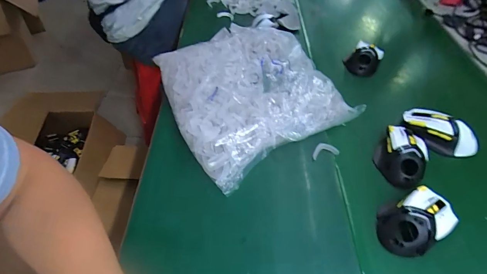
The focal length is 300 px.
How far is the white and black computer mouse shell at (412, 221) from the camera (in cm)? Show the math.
Edges: (382, 246), (445, 199)
Physical size ≈ 10.7 cm
Size in pixels = √((445 − 382)² + (246 − 199)²) = 79 px
Depth = focal length × physical size / size in pixels = 300 × 10.7 / 79 = 40.6 cm
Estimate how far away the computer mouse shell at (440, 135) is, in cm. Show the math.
Edges: (402, 115), (478, 148)
Physical size ≈ 14.7 cm
Size in pixels = √((478 − 402)² + (148 − 115)²) = 83 px
Depth = focal length × physical size / size in pixels = 300 × 14.7 / 83 = 53.1 cm
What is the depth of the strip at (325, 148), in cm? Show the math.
Edges: (312, 157), (339, 150)
Physical size ≈ 4.5 cm
Size in pixels = √((339 − 312)² + (157 − 150)²) = 28 px
Depth = focal length × physical size / size in pixels = 300 × 4.5 / 28 = 48.2 cm
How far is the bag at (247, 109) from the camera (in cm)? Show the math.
Edges: (182, 138), (311, 60)
Physical size ≈ 28.5 cm
Size in pixels = √((311 − 182)² + (138 − 60)²) = 151 px
Depth = focal length × physical size / size in pixels = 300 × 28.5 / 151 = 56.6 cm
